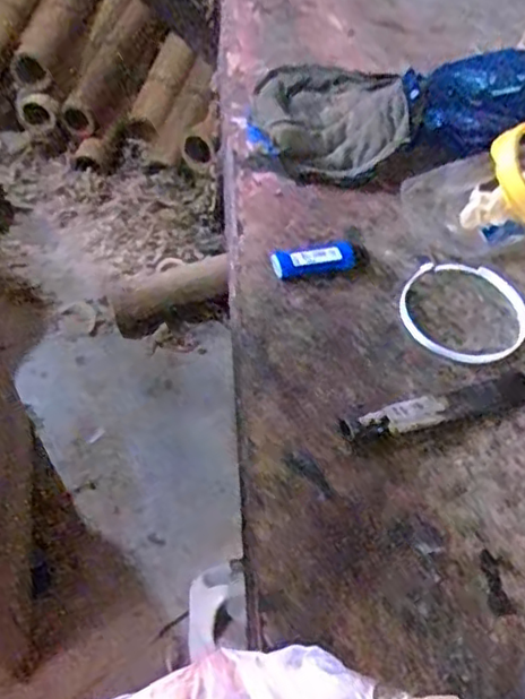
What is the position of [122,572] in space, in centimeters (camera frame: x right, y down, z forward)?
(-19.9, 31.8, 101.9)

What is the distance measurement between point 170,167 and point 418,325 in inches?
33.18

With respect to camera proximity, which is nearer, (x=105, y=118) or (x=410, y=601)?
(x=410, y=601)

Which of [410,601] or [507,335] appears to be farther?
[507,335]

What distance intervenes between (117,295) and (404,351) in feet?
2.38

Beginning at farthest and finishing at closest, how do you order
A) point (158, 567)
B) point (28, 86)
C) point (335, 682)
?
point (28, 86) > point (158, 567) > point (335, 682)

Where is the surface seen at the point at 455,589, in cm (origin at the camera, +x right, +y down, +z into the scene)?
(12.5, 15.5, 46.8)

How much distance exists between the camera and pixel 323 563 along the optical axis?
46.8 cm

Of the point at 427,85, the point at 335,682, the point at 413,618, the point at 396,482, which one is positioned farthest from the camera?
the point at 427,85

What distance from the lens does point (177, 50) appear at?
4.955ft

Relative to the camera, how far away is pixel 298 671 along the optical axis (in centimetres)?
32.0

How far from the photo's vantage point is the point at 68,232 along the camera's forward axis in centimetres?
128.0

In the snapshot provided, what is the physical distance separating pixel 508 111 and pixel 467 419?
33.0 cm

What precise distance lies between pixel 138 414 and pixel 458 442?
0.70 metres

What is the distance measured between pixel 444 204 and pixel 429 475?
26.4 centimetres

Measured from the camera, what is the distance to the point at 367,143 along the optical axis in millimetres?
686

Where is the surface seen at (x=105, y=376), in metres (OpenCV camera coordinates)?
(-0.251, 0.043, 1.166)

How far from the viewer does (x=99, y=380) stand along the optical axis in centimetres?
116.3

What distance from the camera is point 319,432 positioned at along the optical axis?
0.52 m

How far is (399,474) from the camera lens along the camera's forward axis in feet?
1.67

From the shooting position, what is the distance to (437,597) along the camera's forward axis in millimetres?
464

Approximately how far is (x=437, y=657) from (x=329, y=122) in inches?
18.75

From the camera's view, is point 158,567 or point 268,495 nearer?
point 268,495
